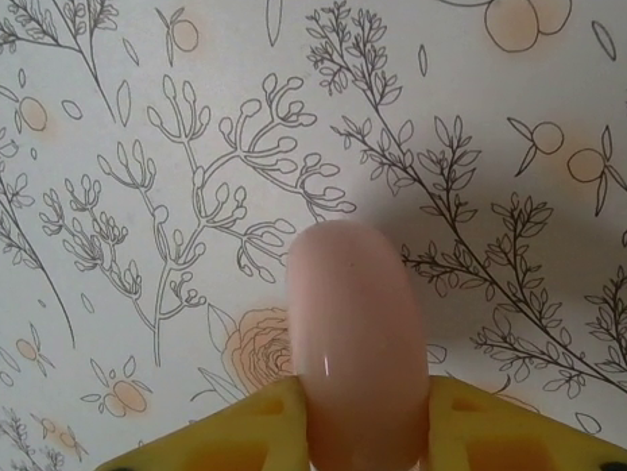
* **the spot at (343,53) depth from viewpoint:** 4.1 in.
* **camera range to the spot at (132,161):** 5.5 in.
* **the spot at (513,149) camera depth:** 3.9 in.
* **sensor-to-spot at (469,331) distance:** 4.8 in.
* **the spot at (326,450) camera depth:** 3.3 in.
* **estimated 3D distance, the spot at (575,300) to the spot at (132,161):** 4.4 in.
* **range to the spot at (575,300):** 4.3 in.
